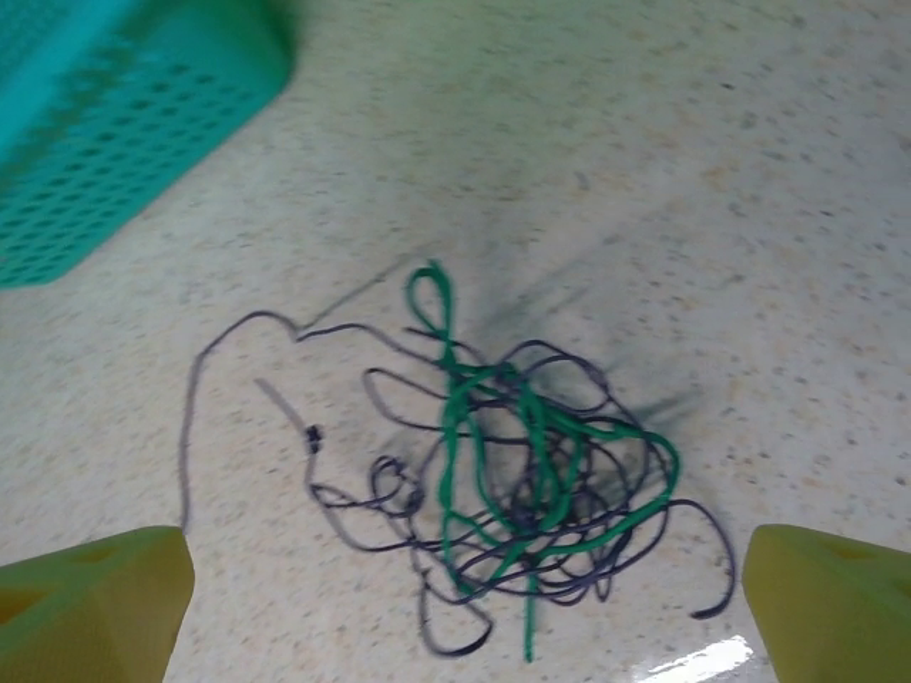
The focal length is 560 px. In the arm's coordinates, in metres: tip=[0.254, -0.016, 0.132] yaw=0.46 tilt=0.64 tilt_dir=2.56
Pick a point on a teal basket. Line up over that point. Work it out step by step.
Teal basket: at (121, 91)
Spot straight below the gripper: (577, 466)
Error right in the picture ≈ -0.145 m
Error up in the picture ≈ 0.135 m
Picture right, in the arm's axes = (cos(yaw), sin(yaw)) = (cos(0.46), sin(0.46)) = (0.896, 0.444)
Picture up, in the arm's axes = (-sin(yaw), cos(yaw)) = (-0.444, 0.896)
Move = error right × picture right + error up × picture up = -0.145 × (0.896, 0.444) + 0.135 × (-0.444, 0.896) = (-0.190, 0.057) m
Target = tip + move = (0.254, -0.016) + (-0.190, 0.057) = (0.064, 0.041) m
Distance to move = √((-0.190)² + 0.057²) = 0.198 m
Lined up already (within 0.02 m)? 0.198 ≥ 0.02, so no
